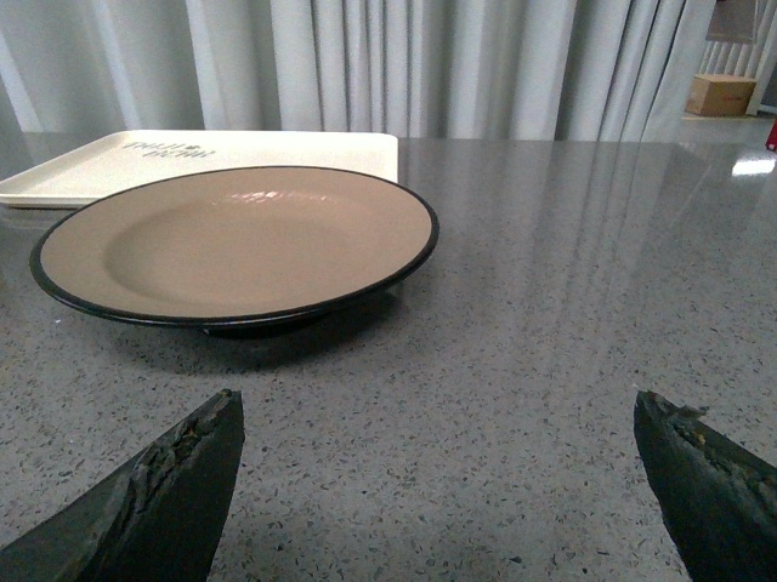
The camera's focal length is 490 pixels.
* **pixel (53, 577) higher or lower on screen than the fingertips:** lower
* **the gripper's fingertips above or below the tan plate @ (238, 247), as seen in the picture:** below
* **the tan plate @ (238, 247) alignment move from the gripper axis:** 0.109 metres to the left, then 0.062 metres down
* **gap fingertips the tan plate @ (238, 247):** 0.250 metres
